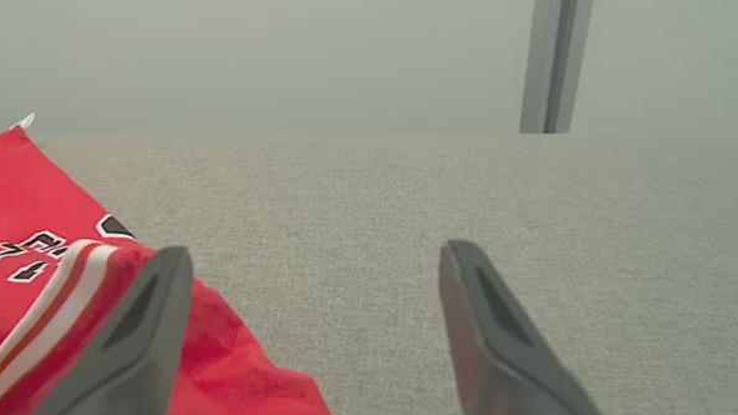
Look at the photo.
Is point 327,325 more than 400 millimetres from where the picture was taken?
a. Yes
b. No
b
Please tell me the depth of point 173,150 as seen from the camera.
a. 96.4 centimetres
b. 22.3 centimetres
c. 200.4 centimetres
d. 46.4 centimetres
d
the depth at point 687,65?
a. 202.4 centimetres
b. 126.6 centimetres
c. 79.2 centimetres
c
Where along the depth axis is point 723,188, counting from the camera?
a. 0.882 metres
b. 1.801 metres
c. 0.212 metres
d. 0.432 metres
d
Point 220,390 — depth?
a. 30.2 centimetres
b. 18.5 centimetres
b
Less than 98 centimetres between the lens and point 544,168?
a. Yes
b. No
a
